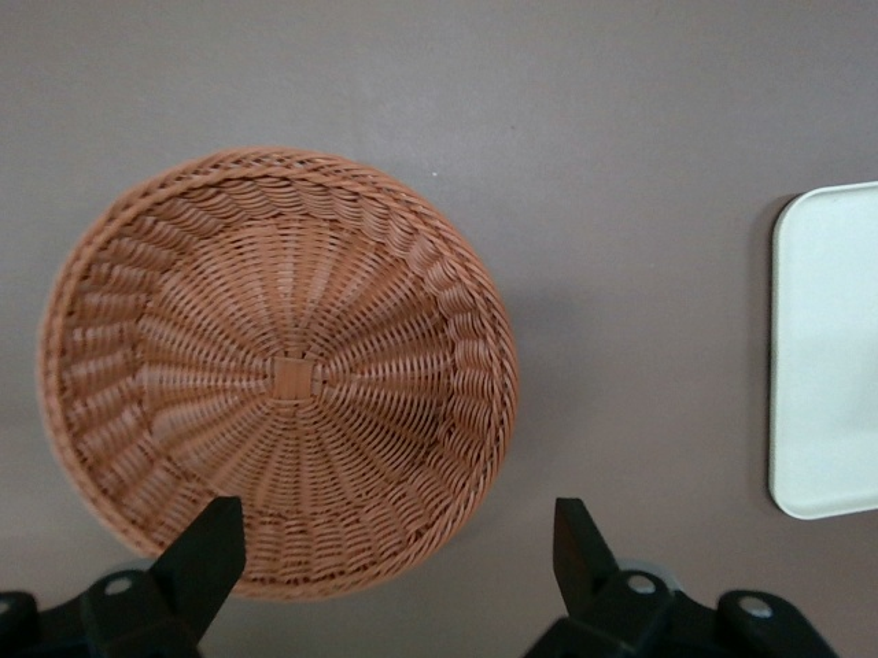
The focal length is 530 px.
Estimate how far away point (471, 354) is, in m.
0.358
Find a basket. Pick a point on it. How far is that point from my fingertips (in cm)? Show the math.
Where the fingertips would meet: at (403, 506), depth ≈ 16.3 cm
Basket: at (276, 335), depth ≈ 36.4 cm
Ahead = object depth - fingertip depth = 36.4 - 16.3 = 20.1 cm
Right of the fingertips ≈ -10.2 cm
Down from the fingertips ≈ -5.3 cm
Distance = sqrt(ahead^2 + right^2 + down^2) = sqrt(20.1^2 + (-10.2)^2 + (-5.3)^2) = 23.2 cm
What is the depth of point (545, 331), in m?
0.393
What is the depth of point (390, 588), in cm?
42.3
